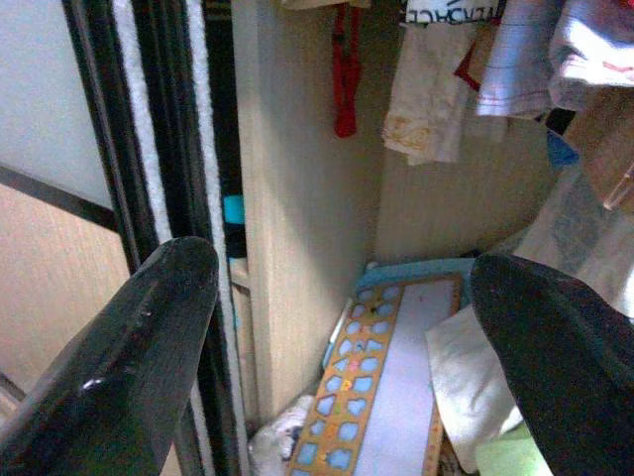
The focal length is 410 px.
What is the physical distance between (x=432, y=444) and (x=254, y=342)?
0.872 ft

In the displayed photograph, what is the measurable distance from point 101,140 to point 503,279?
0.26 metres

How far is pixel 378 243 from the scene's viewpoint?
0.84 metres

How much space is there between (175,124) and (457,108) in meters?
0.34

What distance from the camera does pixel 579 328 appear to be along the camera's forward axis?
0.07 meters

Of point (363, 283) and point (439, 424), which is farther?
point (363, 283)

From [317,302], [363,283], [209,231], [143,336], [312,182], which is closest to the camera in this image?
[143,336]

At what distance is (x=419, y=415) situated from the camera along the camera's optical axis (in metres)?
0.55

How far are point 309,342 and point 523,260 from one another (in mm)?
607

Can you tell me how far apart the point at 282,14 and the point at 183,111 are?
0.18 metres

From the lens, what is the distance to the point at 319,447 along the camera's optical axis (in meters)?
0.57

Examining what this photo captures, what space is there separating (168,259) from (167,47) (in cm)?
20.3

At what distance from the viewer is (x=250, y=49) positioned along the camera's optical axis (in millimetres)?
363

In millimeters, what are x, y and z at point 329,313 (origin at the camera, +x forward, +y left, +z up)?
(721, -15, -134)

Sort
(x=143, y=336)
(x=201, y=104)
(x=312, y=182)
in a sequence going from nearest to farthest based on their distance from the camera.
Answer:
(x=143, y=336) → (x=201, y=104) → (x=312, y=182)

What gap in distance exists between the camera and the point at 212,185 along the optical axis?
296 millimetres

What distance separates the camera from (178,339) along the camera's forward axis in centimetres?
7.3

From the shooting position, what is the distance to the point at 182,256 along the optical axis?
0.281 ft

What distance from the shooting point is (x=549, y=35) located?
18.8 centimetres

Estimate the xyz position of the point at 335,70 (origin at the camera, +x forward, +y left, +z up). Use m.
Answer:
(0.488, -0.017, 0.203)

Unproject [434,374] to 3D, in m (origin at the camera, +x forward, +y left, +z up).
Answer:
(0.582, -0.164, -0.196)

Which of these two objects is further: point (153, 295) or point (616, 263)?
point (616, 263)

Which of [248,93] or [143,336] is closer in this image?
[143,336]
